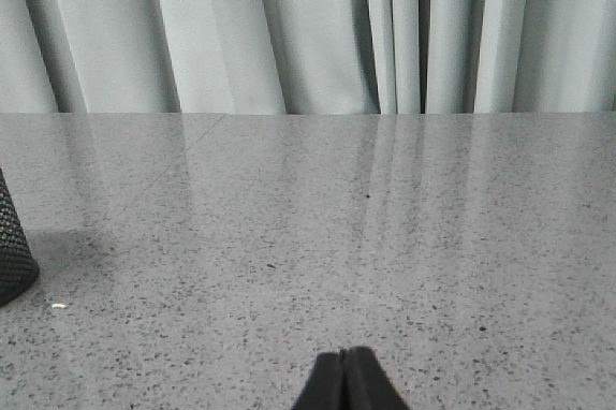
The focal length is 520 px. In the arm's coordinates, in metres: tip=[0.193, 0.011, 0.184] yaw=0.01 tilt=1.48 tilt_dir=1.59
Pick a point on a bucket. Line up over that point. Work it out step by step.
Bucket: at (13, 252)
Where the gripper would land: below the picture
Error right in the picture ≈ -0.177 m
Error up in the picture ≈ 0.161 m
Picture right, in the arm's axes = (cos(yaw), sin(yaw)) = (cos(0.01), sin(0.01)) = (1.000, 0.010)
Picture up, in the arm's axes = (-sin(yaw), cos(yaw)) = (-0.010, 1.000)
Move = error right * picture right + error up * picture up = -0.177 * (1.000, 0.010) + 0.161 * (-0.010, 1.000) = (-0.179, 0.159) m
Target = tip + move = (0.193, 0.011) + (-0.179, 0.159) = (0.014, 0.170) m
Length of the move = sqrt((-0.179)^2 + 0.159^2) = 0.239 m
Already lined up (within 0.02 m)? 0.239 >= 0.02, so no
